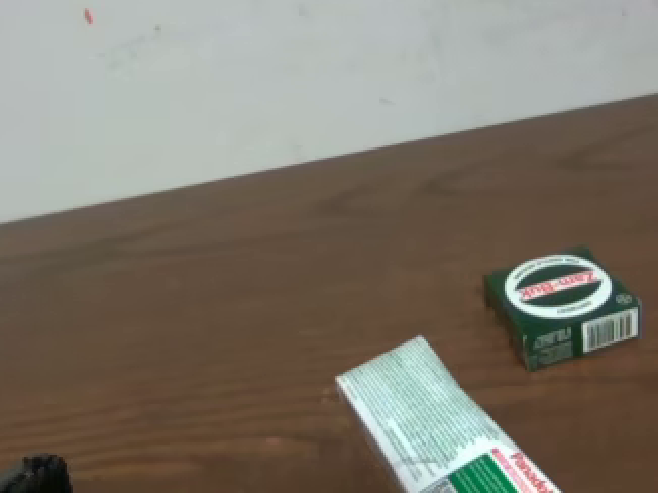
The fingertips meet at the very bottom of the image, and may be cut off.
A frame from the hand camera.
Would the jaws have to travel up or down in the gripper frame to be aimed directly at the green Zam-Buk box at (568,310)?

Down

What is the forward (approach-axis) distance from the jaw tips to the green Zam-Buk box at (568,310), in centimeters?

Roughly 21.7 centimeters

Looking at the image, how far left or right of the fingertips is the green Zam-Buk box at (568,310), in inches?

Right: 4.0 inches

